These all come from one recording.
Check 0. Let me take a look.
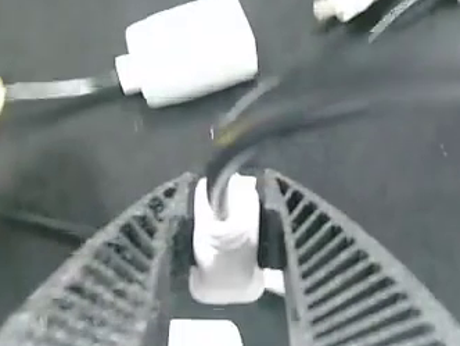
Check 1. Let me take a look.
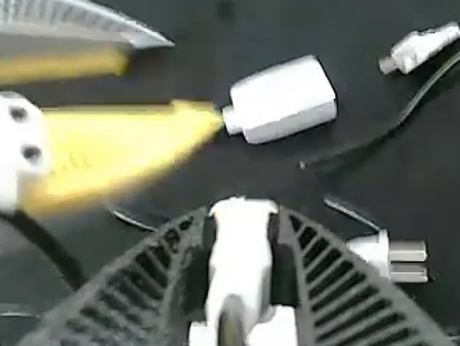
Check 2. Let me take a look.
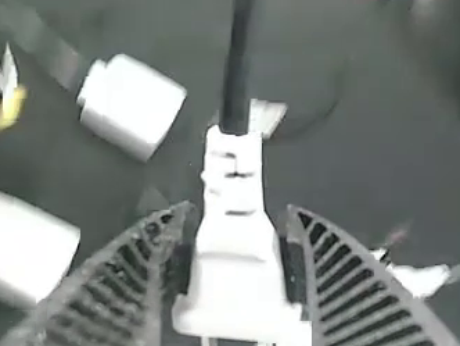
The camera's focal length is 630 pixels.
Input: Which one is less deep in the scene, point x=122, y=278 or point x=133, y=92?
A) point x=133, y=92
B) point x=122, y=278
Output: B
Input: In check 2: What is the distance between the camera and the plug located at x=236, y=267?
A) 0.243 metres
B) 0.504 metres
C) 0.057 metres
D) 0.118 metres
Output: D
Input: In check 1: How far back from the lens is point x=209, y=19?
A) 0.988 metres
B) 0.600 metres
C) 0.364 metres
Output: C
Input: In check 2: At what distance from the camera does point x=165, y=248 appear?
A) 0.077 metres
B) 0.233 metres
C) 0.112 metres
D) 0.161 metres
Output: C
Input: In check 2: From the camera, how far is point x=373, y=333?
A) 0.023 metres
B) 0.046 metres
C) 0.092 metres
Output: C
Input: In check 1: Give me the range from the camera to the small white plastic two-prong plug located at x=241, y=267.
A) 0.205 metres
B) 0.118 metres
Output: B
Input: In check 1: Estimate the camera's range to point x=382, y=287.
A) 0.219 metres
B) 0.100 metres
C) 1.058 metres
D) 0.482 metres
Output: B
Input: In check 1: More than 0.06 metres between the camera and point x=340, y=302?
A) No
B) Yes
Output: B
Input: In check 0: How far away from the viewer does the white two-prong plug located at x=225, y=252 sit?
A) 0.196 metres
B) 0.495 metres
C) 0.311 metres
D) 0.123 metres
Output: D
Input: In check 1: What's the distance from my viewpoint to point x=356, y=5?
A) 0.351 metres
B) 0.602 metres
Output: A
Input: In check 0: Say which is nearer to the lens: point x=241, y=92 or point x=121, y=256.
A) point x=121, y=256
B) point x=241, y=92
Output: A
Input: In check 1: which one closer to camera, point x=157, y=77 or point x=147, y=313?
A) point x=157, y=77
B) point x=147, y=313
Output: B
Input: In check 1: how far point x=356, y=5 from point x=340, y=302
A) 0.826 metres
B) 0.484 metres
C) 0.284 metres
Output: C
